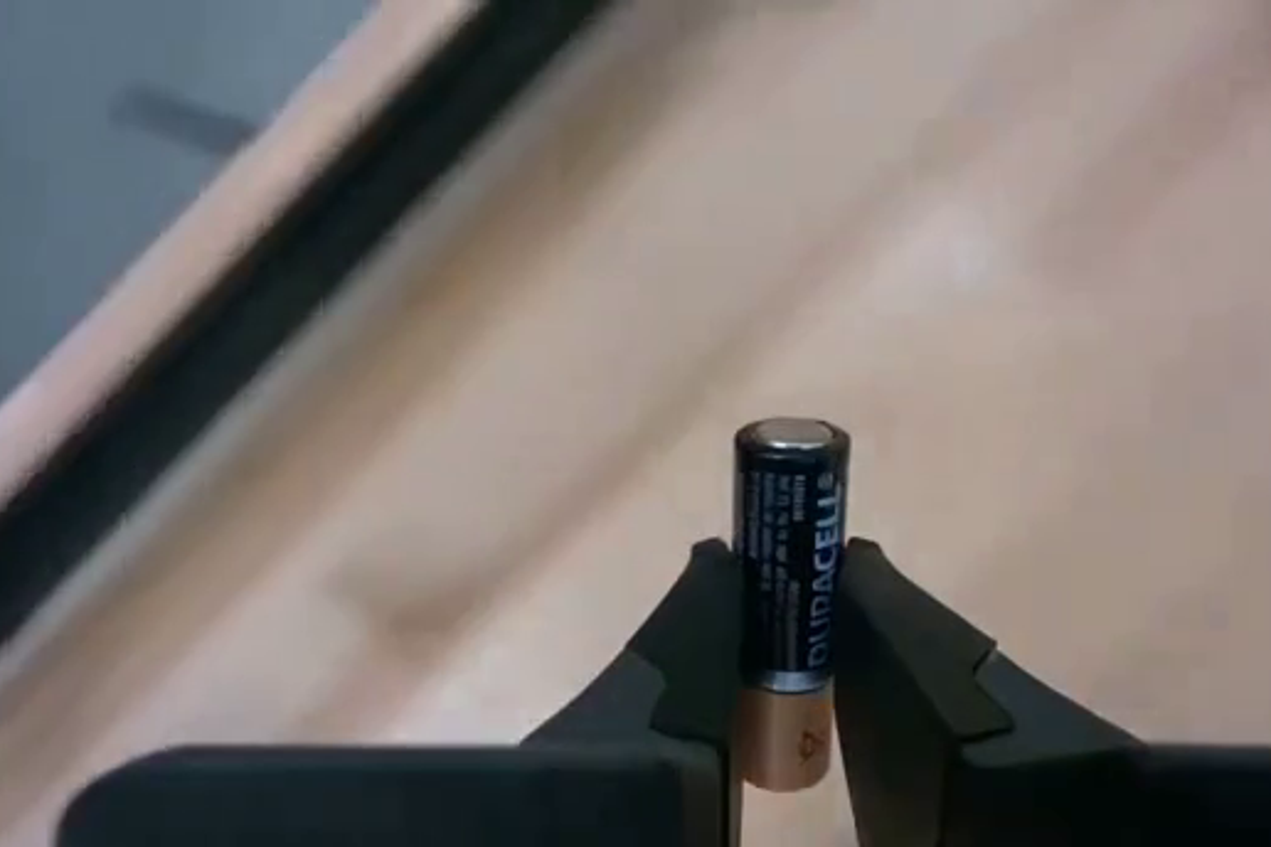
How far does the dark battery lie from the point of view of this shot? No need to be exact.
The depth is 0.09 meters.
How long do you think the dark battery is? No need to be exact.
Best guess, 0.03 meters.
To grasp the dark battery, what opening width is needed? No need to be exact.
It measures about 0.01 meters.
